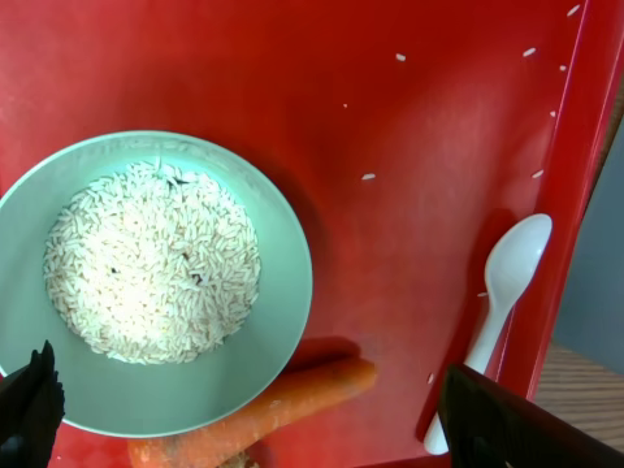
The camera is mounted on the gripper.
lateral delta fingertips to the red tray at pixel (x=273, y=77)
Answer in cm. 1.1 centimetres right
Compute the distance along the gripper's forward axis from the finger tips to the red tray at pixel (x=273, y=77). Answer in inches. 4.9 inches
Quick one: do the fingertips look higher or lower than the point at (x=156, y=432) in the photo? higher
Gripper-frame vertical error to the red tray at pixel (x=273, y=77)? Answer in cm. 5.3 centimetres up
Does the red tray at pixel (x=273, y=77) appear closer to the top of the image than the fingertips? yes
